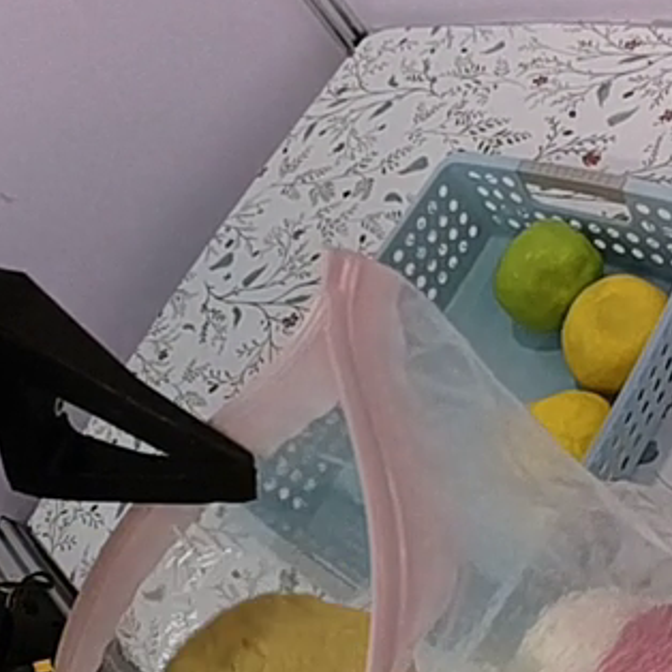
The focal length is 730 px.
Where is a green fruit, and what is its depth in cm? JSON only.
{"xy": [548, 264], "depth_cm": 43.4}
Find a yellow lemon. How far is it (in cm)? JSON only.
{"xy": [611, 322], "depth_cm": 39.5}
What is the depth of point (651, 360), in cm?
35.0
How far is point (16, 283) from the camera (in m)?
0.165
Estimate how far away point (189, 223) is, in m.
0.815
